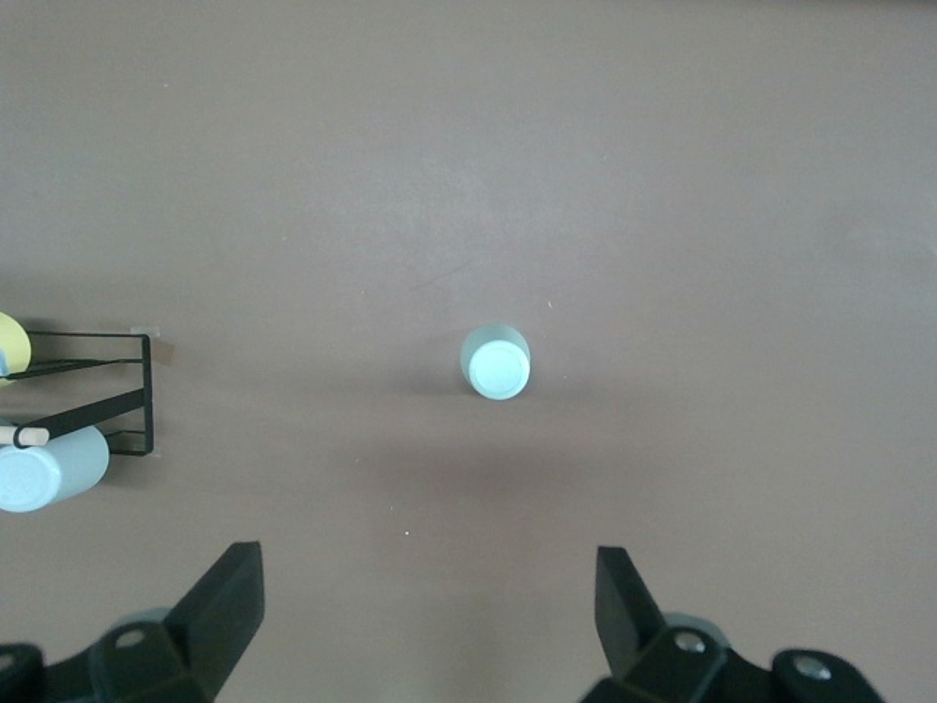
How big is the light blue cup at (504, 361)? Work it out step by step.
True size ~ 6.5 cm
Edge pixels: (461, 361), (529, 361)
Apparent size = 529 - 461 = 68 px
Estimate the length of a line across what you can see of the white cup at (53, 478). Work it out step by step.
True size ~ 4.7 cm
Edge pixels: (46, 446), (59, 500)
Apparent size = sqrt((59 - 46)**2 + (500 - 446)**2) = 56 px
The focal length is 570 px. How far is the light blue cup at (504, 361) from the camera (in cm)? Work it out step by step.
Distance = focal length * true size / apparent size = 570 * 6.5 / 68 = 54.5 cm
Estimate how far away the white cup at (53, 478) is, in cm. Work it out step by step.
Distance = focal length * true size / apparent size = 570 * 4.7 / 56 = 47.8 cm
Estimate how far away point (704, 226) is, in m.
0.591
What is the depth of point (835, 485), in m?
0.628
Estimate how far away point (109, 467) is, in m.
0.618
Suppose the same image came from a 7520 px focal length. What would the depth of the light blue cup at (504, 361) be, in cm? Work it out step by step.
Distance = focal length * true size / apparent size = 7520 * 6.5 / 68 = 718.8 cm
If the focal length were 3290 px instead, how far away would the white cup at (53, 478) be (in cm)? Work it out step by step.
Distance = focal length * true size / apparent size = 3290 * 4.7 / 56 = 276.1 cm
